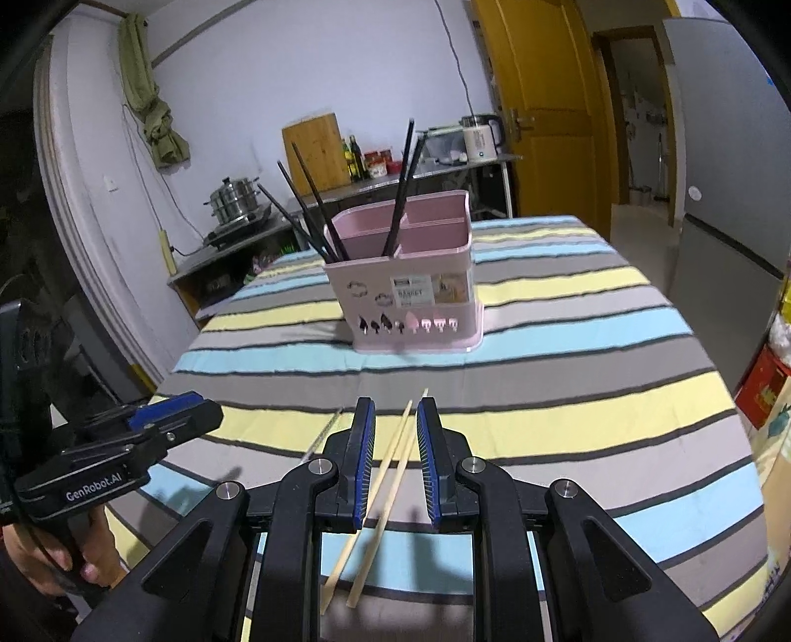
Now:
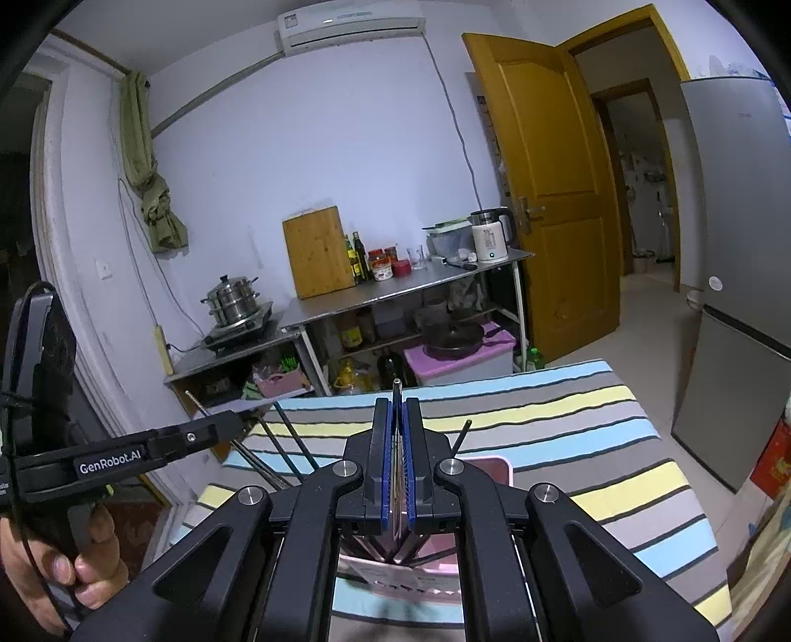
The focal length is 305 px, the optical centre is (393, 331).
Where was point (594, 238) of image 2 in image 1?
[585, 154]
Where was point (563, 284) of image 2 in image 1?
[552, 192]
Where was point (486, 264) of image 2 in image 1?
[476, 162]
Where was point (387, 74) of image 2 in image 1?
[384, 0]
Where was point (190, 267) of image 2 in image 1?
[191, 178]
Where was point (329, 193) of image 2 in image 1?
[326, 102]
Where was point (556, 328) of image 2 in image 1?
hidden
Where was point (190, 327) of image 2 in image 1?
[191, 234]
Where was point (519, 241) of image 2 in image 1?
[508, 147]
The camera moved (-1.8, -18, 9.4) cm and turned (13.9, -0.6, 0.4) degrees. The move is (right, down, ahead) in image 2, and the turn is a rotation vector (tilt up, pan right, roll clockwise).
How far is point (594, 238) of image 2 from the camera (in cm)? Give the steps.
In image 1: (585, 154)
Lens distortion: too large to triangulate
Depth: about 147.4 cm
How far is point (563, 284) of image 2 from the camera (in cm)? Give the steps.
In image 1: (552, 192)
Lens distortion: too large to triangulate
Depth: about 151.7 cm
